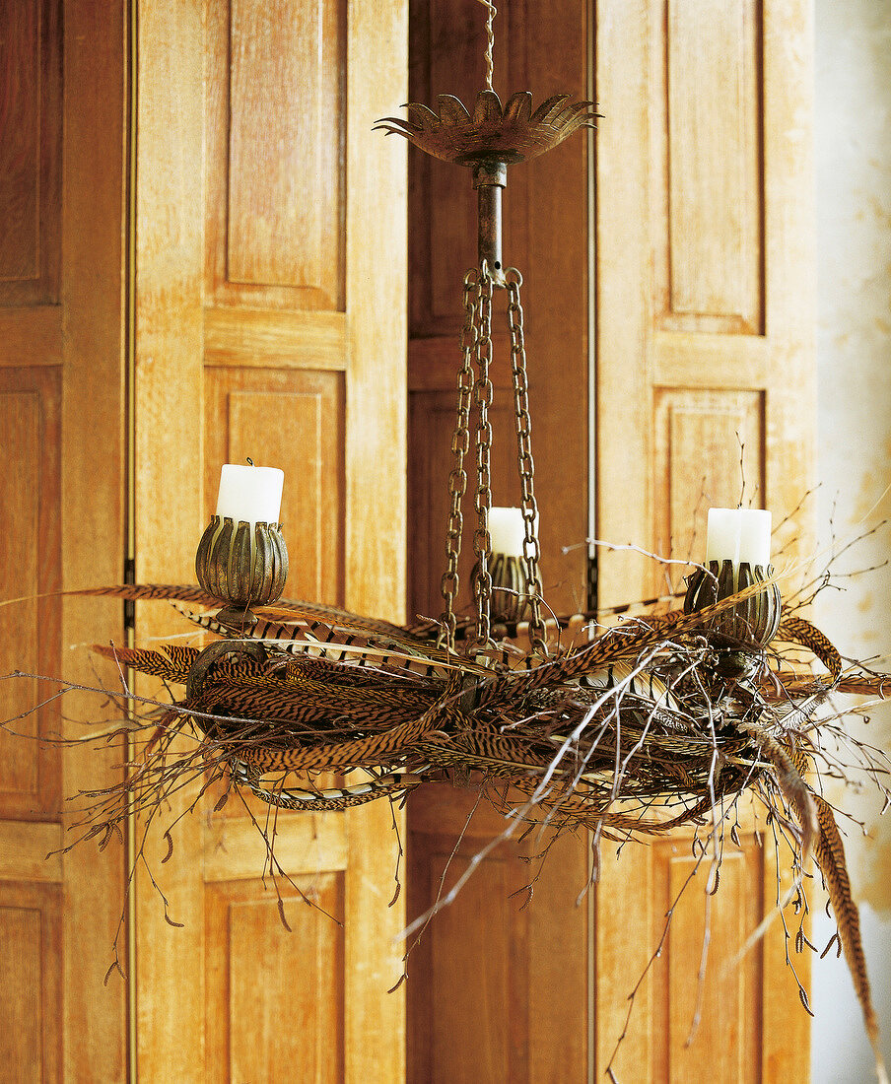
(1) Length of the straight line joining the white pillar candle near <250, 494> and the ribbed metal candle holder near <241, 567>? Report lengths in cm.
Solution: 7.8 cm
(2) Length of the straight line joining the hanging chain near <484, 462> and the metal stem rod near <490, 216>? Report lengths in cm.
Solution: 25.6 cm
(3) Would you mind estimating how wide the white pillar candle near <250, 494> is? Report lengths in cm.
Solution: 6.3 cm
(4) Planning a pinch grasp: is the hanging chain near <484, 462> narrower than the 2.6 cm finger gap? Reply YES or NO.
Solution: YES
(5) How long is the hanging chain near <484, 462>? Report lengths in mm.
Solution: 405 mm
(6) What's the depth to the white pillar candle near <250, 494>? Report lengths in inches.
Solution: 63.1 in
